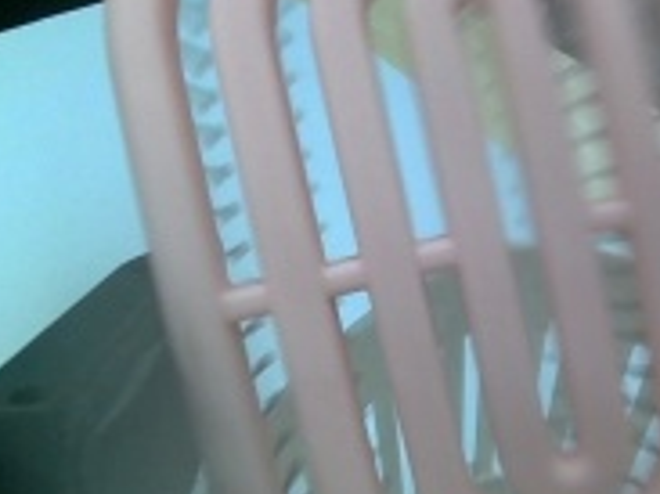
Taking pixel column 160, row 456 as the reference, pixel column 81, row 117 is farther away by 10.2 inches.
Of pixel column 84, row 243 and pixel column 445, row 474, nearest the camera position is pixel column 445, row 474.
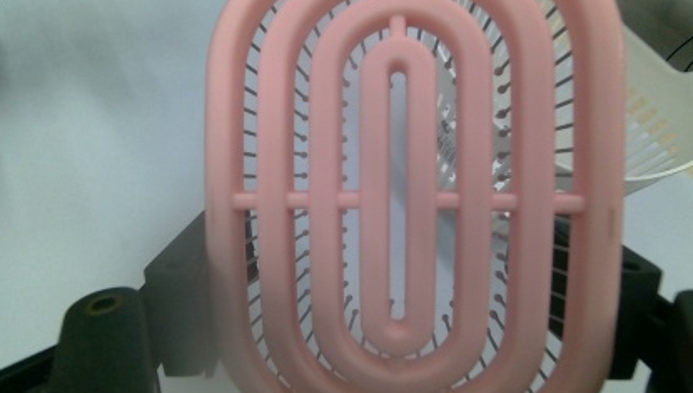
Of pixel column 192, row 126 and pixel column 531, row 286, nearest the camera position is pixel column 531, row 286.
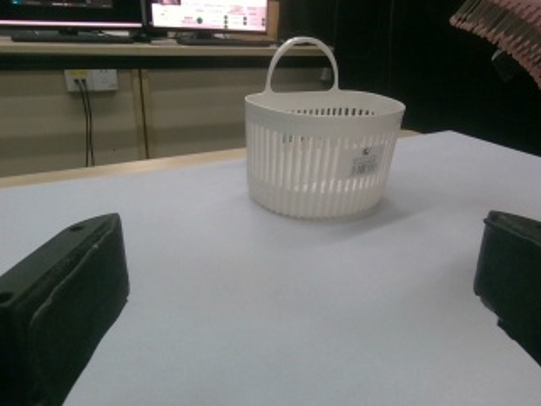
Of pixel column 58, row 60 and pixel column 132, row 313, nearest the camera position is pixel column 132, row 313.
